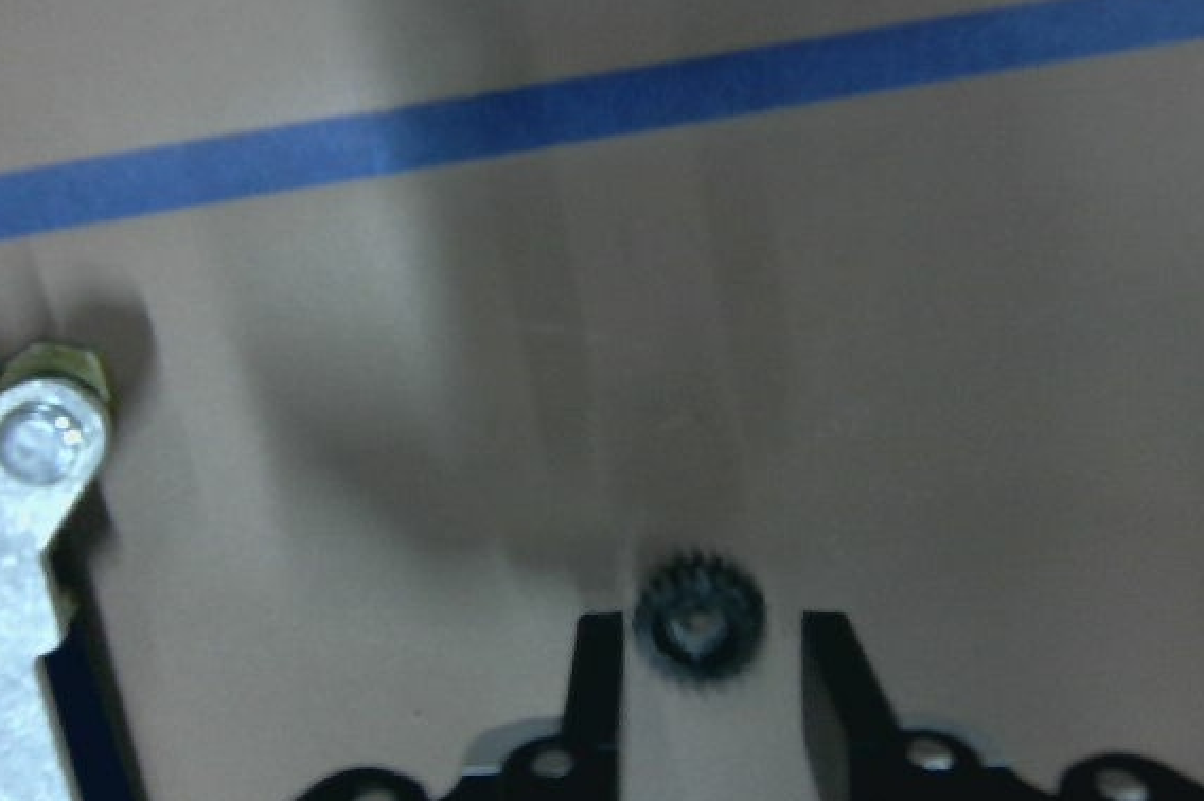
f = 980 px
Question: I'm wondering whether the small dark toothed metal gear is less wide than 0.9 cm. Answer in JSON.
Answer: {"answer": false}

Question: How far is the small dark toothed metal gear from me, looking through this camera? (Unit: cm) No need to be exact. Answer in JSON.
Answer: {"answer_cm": 17}

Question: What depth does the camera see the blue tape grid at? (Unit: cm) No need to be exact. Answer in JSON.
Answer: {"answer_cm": 14}

